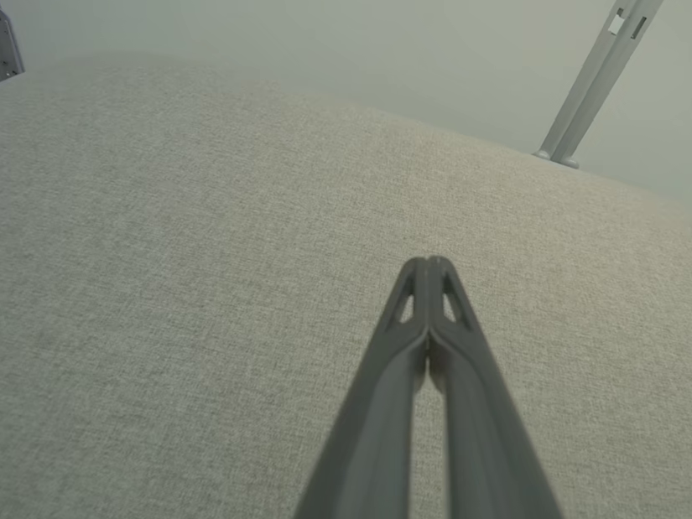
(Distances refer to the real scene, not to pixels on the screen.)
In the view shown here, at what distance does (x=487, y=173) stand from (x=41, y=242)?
0.993 ft

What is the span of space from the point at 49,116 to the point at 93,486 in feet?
0.808

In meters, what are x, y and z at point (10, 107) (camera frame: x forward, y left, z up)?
(0.297, 0.221, 0.101)

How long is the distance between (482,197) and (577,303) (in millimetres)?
110

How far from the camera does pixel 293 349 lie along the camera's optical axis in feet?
0.631

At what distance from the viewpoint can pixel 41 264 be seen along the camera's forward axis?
20.6cm

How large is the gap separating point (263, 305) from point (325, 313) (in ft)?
0.097

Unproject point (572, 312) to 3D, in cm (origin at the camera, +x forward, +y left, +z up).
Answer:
(23.3, -13.9, -3.3)

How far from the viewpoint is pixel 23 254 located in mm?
208

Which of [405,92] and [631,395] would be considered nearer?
[631,395]

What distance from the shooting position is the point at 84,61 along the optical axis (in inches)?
14.37

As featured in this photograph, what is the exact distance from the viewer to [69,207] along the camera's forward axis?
0.233 m

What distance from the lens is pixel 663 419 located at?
0.191 m

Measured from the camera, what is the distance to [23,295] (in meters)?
0.194

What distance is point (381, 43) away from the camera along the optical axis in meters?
0.634

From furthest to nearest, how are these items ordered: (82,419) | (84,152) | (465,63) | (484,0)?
(465,63) > (484,0) > (84,152) > (82,419)

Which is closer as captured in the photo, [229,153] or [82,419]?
[82,419]

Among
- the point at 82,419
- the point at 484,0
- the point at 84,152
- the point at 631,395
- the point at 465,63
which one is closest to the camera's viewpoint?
the point at 82,419

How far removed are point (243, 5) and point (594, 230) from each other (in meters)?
0.605

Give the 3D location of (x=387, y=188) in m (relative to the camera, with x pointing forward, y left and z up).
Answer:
(0.290, -0.030, 0.051)

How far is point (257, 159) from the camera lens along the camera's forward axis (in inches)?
11.42

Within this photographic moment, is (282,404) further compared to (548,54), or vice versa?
(548,54)

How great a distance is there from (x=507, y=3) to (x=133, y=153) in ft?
1.851
